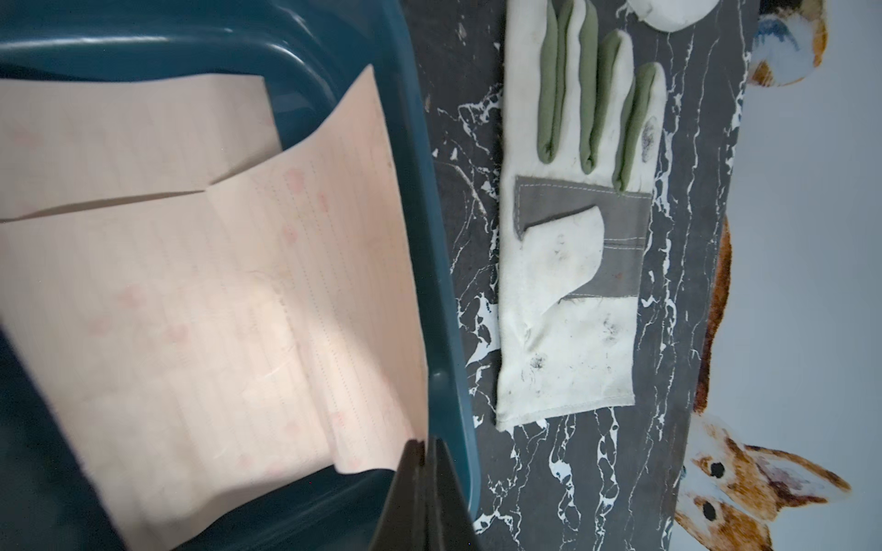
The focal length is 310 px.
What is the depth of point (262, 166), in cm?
12.6
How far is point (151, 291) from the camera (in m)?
0.124
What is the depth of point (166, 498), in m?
0.136
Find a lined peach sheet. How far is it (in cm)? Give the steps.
Position in the image: (212, 320)
Opposite edges: (186, 195), (306, 474)
Span in pixels = sqrt((306 - 186)**2 + (474 - 195)**2) = 304 px
Physical span ~ 13.3 cm
Depth = focal length * physical span / span in pixels = 310 * 13.3 / 304 = 13.6 cm
